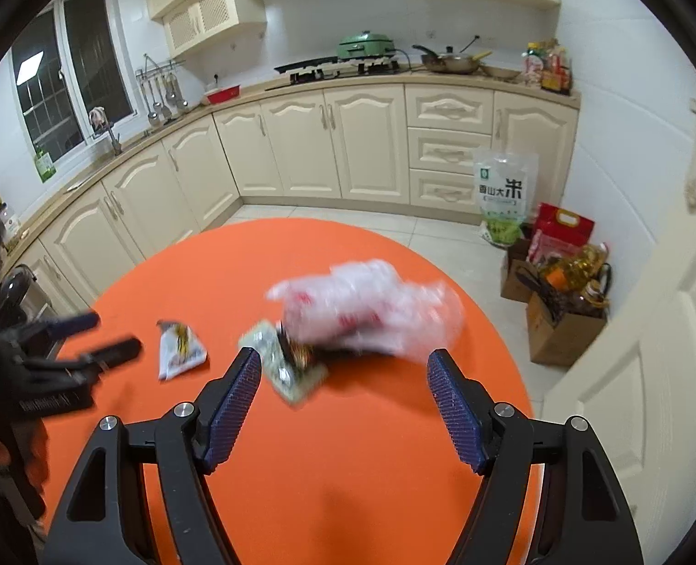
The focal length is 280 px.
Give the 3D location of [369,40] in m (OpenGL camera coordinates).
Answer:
(0.114, 1.191, -1.007)

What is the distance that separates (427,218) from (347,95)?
782 mm

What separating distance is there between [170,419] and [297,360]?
143 mm

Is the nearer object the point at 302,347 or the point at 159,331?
the point at 302,347

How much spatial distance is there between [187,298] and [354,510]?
0.874 ft

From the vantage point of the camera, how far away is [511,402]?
0.544 ft

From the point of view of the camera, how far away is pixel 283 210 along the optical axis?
174.6cm

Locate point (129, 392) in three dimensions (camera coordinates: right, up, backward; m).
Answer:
(-0.213, -0.109, -0.199)

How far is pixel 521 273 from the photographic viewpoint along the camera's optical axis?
0.870 metres

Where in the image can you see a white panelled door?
(638, 352)

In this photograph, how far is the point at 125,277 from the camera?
33.4 centimetres

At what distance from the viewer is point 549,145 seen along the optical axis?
946mm

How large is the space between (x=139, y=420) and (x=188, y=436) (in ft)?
0.668

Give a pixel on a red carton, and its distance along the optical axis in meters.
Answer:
[560, 235], 0.825 meters

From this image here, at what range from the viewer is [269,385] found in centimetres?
19.8

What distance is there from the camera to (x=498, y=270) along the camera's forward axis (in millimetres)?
1186

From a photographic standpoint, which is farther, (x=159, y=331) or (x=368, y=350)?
(x=159, y=331)

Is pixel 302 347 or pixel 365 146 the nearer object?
pixel 302 347

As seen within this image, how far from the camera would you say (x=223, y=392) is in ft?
0.262
